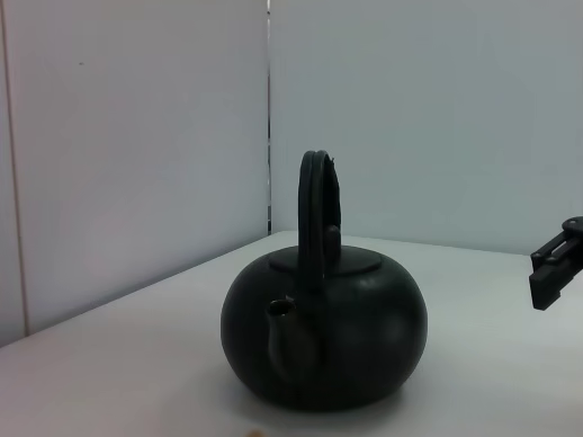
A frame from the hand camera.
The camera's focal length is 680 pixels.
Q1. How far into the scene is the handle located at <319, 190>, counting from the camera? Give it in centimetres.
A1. About 38.6 cm

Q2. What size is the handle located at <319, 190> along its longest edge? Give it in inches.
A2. About 3.1 in

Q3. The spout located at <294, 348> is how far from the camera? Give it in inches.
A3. About 13.6 in

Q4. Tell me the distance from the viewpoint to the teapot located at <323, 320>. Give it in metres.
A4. About 0.377 m

